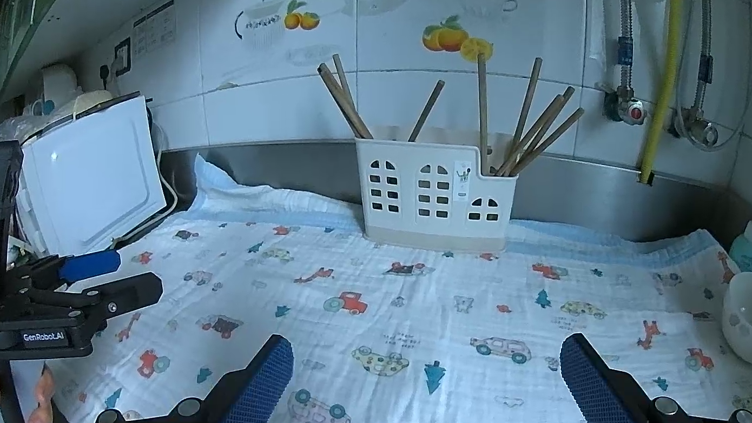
> Can you tell whether the white utensil holder is broader than 350 millimeters? Answer yes or no.
No
> Distance from the yellow hose near column 673, row 33 to the white utensil holder near column 426, row 195? Use mm.
416
